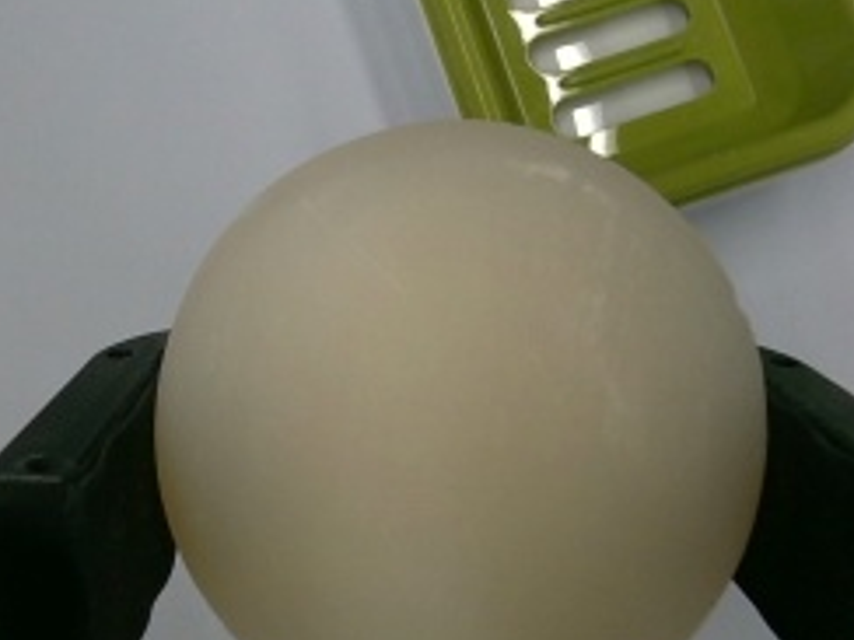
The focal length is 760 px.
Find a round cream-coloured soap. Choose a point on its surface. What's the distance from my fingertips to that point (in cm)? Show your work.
Where the fingertips would meet: at (422, 365), depth ≈ 11.2 cm
Round cream-coloured soap: at (463, 400), depth ≈ 6.8 cm
Forward = object depth - fingertip depth = 6.8 - 11.2 = -4.4 cm
Right of the fingertips ≈ 0.0 cm
Down from the fingertips ≈ 0.1 cm
Distance = √(forward² + right² + down²) = √((-4.4)² + 0.0² + 0.1²) = 4.4 cm
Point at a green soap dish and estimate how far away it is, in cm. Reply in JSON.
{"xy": [659, 29], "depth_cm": 19.3}
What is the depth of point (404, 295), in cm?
6.9
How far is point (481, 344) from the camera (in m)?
0.07
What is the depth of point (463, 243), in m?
0.07
